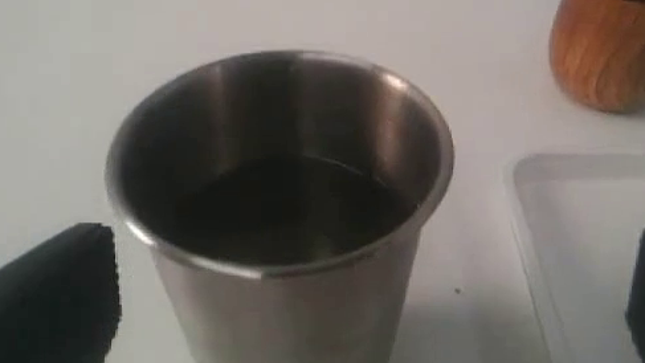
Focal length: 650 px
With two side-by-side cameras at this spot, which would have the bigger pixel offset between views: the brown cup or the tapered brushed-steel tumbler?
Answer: The tapered brushed-steel tumbler.
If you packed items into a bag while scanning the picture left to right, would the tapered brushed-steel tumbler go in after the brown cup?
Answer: No.
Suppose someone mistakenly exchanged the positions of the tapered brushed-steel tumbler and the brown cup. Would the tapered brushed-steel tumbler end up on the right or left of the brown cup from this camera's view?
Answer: Right.
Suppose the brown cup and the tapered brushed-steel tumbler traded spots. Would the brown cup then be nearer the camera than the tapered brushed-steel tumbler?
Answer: Yes.
